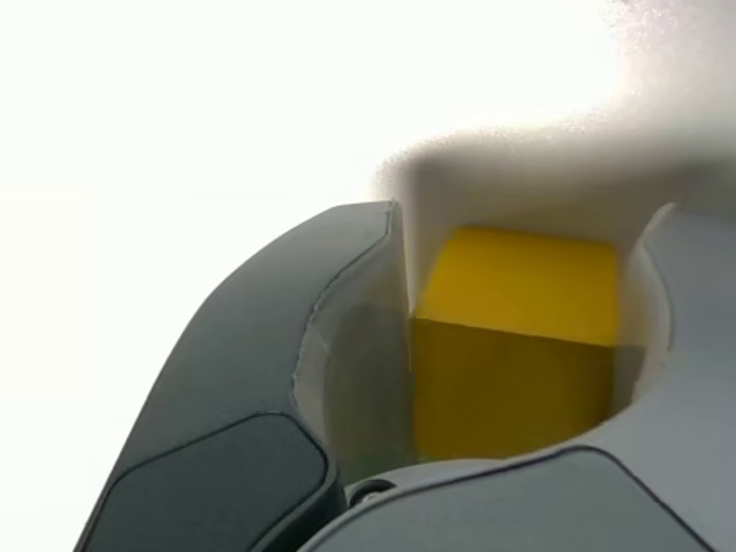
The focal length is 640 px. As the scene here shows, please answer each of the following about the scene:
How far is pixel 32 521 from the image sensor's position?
1.058 ft

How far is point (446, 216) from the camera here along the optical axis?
0.157 meters

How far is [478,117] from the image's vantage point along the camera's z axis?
0.461 ft

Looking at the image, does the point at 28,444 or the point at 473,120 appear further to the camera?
the point at 28,444

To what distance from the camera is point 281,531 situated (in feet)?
0.215

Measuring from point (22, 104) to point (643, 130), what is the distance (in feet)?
0.537

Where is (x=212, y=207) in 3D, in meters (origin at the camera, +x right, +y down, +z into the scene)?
(-0.043, -0.019, 0.179)

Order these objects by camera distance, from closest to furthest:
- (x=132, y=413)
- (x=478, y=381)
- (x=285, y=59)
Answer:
(x=478, y=381) < (x=285, y=59) < (x=132, y=413)

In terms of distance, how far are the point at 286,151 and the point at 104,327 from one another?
104 millimetres

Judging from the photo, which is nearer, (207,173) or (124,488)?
(124,488)

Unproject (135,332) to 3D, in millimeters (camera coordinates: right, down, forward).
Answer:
(-78, 19, 219)

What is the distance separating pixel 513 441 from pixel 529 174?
5.9 centimetres

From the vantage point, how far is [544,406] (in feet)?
0.399

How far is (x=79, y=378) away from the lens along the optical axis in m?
0.244

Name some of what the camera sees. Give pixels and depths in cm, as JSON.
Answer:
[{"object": "yellow cube", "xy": [515, 347], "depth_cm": 11.9}]

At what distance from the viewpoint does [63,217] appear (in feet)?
0.660

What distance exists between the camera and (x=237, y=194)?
0.174 metres

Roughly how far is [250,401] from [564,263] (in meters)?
0.084
